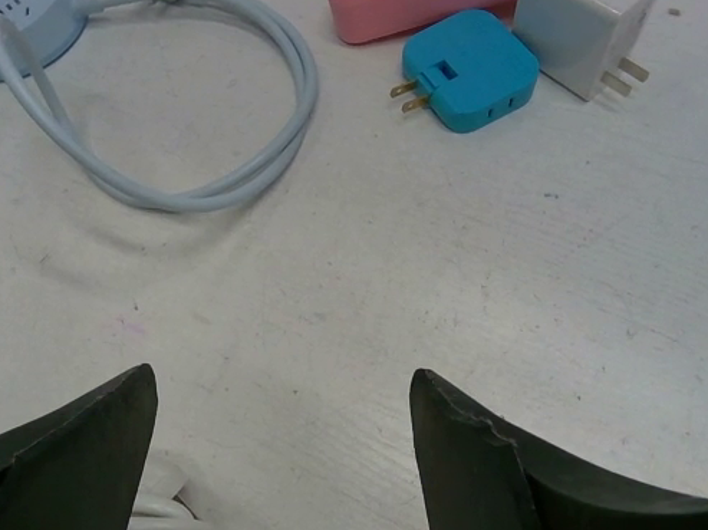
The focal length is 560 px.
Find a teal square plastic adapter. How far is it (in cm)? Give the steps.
Position in the image: (470, 71)
Endpoints: (402, 105), (522, 42)
Size in the image = sqrt((522 - 402)**2 + (105 - 42)**2) = 136 px
Real size ~ 7.1 cm
Distance = focal length * real size / size in the image = 560 * 7.1 / 136 = 29.2 cm
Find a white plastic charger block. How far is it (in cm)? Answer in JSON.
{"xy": [585, 32], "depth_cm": 26.7}
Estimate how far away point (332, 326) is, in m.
0.27
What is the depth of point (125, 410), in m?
0.13
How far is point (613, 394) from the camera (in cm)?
23.8
